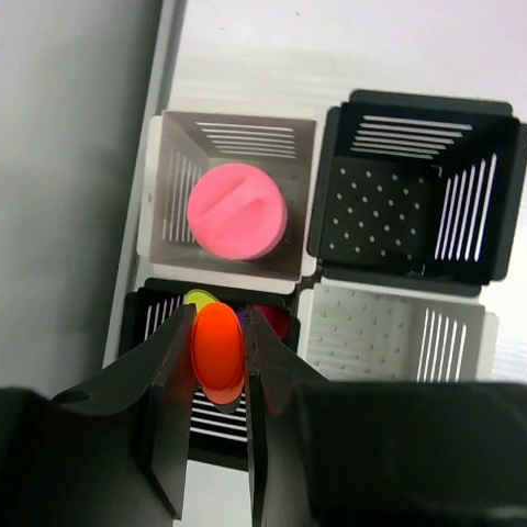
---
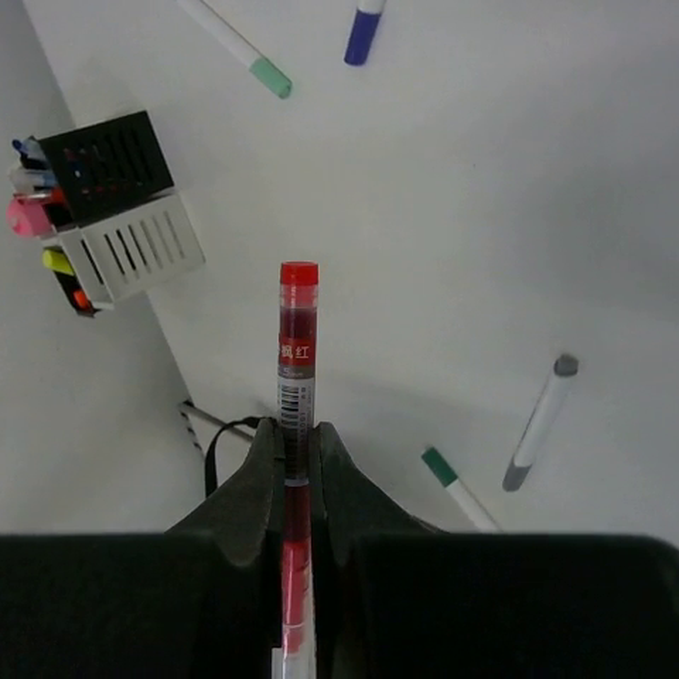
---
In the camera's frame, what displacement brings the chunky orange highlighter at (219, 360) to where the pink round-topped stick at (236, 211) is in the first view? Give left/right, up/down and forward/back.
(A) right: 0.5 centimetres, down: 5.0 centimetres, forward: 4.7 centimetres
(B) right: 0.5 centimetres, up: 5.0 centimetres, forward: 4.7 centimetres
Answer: (B)
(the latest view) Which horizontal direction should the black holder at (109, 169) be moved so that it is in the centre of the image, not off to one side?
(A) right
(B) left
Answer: (A)
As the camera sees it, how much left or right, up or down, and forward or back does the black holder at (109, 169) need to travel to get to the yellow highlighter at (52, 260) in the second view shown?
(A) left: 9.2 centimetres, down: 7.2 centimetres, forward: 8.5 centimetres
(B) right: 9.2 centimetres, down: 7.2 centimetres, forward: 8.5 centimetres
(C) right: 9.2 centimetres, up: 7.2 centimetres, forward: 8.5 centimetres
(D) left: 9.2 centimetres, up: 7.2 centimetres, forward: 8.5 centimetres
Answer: (A)
